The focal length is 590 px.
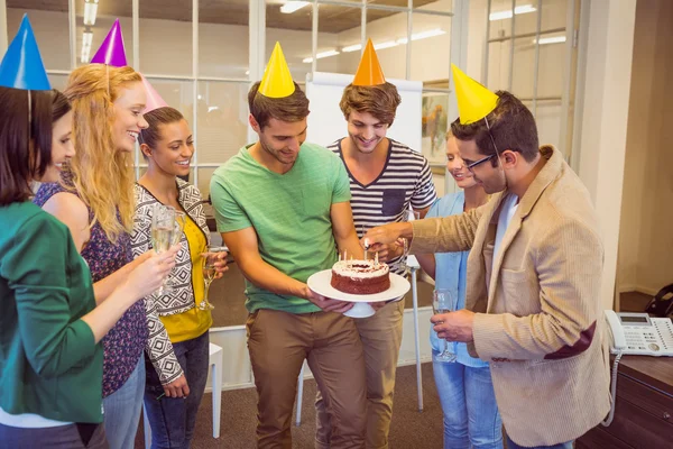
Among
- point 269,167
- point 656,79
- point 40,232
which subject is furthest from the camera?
point 656,79

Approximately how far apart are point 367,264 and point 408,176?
0.52 m

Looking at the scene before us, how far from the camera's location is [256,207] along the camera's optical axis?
1.98 m

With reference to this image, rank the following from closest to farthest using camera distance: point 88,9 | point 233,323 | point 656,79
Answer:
point 88,9 < point 233,323 < point 656,79

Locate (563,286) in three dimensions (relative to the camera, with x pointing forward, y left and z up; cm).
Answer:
(143, -55, -15)

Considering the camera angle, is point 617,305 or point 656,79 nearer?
point 617,305

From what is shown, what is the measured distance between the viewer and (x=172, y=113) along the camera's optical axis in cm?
212

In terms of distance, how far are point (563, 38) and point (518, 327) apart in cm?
341

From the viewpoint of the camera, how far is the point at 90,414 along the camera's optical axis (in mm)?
1228

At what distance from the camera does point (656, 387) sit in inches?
94.7

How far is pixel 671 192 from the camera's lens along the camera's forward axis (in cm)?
558

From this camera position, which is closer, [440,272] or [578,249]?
[578,249]

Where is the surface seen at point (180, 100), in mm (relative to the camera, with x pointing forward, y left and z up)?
(3375, 890, 705)

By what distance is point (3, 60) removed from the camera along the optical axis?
118 cm

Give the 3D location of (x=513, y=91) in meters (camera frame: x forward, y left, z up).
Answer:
(4.71, -1.40, 1.06)

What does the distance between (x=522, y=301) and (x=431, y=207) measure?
2.87ft

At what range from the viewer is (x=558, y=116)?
4375 mm

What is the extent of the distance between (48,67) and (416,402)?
8.93 ft

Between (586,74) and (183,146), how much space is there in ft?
10.4

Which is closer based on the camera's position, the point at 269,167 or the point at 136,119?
the point at 136,119

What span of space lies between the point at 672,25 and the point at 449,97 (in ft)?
9.57

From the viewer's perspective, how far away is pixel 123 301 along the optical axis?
1259 millimetres

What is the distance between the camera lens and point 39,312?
3.56ft
